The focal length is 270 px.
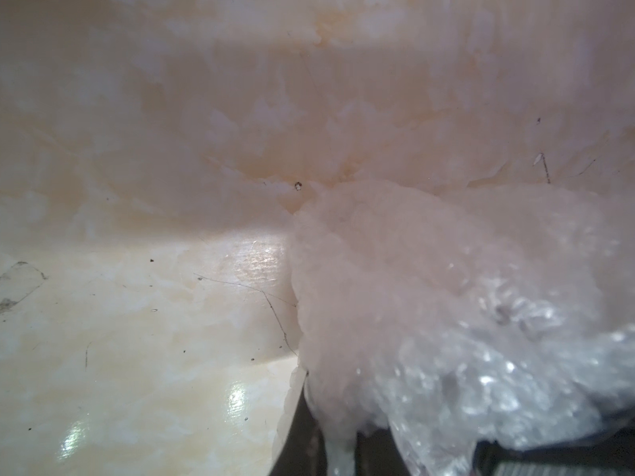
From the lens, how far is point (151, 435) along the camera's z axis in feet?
0.556

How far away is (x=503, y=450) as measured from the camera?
7.5 cm

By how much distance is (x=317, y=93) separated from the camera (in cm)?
11.4

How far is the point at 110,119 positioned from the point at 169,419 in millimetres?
157

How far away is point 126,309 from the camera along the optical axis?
5.34 inches

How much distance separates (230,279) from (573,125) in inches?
8.21

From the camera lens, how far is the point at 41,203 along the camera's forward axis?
11.2cm

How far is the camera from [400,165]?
133mm

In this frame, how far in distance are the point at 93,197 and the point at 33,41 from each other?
0.166ft

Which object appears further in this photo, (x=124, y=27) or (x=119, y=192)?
(x=119, y=192)

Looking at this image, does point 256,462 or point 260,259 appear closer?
point 260,259

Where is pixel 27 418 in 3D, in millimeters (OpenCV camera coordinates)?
(-148, 86, 149)

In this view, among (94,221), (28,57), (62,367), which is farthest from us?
(62,367)

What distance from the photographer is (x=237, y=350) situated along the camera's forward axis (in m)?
0.158

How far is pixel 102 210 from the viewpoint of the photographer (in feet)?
0.383

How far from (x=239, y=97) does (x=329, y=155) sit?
44 mm

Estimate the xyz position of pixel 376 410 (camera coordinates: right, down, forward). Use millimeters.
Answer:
(15, 40, 67)

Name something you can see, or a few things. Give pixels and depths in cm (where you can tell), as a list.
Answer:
- bubble wrap (465, 308)
- table (115, 329): 13.9 cm
